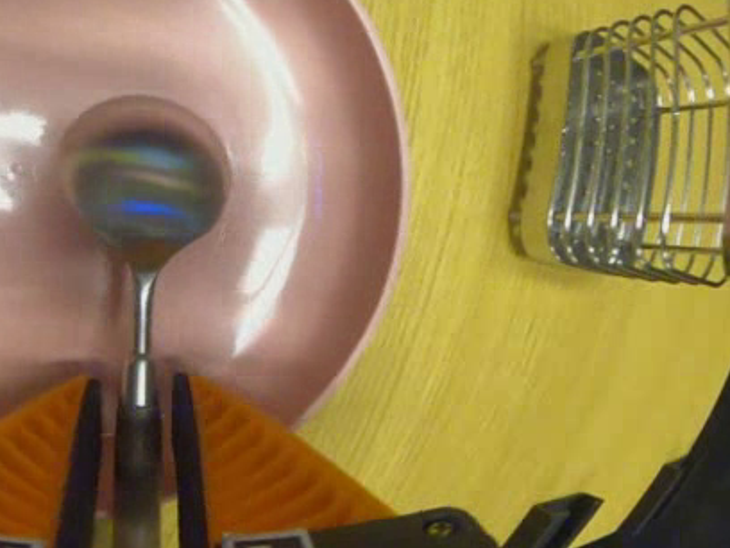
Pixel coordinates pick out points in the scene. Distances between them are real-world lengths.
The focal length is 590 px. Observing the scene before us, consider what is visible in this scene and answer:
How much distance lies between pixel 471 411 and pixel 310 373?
99 millimetres

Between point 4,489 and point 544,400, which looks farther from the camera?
point 544,400

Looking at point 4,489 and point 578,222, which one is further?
point 578,222

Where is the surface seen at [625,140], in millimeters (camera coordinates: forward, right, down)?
(193, 97, -46)

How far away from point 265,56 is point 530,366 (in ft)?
0.588

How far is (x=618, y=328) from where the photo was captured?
0.913ft

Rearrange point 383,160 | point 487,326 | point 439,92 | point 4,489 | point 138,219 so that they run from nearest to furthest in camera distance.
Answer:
point 4,489
point 138,219
point 383,160
point 439,92
point 487,326

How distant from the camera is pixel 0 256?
12.8cm

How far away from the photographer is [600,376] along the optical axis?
27.8 centimetres

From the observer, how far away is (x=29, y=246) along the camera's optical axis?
13.1 centimetres

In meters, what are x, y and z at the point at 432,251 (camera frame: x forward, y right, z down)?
(0.204, 0.024, -0.008)

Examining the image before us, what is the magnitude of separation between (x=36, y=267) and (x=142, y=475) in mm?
67

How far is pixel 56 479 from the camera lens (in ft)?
0.302

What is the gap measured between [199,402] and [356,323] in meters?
0.049

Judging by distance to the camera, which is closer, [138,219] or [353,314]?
[138,219]

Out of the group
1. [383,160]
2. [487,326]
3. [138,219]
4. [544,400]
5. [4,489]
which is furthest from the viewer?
[544,400]

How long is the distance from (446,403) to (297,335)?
88mm

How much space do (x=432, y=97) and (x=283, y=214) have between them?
7.7 centimetres

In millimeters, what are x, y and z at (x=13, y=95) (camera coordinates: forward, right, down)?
(121, -87, -50)

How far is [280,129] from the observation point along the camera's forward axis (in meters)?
0.156

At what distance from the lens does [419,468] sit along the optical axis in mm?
224

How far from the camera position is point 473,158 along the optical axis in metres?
0.209

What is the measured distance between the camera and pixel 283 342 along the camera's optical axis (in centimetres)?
16.1
